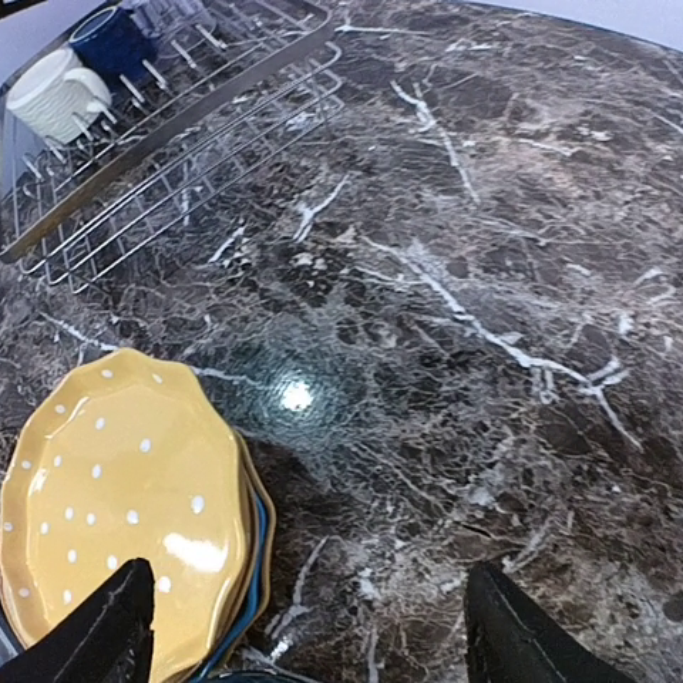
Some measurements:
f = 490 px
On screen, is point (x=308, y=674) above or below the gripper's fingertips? Point (x=308, y=674) appears below the gripper's fingertips in the camera image.
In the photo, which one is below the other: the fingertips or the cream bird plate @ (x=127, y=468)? In the photo, the fingertips are below the cream bird plate @ (x=127, y=468).
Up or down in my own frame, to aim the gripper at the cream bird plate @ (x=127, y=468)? Go down.
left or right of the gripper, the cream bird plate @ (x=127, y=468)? Going by the photo, left.
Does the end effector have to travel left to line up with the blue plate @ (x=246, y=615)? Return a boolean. True
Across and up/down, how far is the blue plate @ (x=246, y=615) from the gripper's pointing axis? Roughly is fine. Move the gripper 3 cm left and 13 cm down.
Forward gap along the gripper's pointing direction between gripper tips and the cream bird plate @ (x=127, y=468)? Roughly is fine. 14 cm from the fingertips.
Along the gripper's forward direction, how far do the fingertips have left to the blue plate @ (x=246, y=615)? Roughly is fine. Approximately 7 cm.
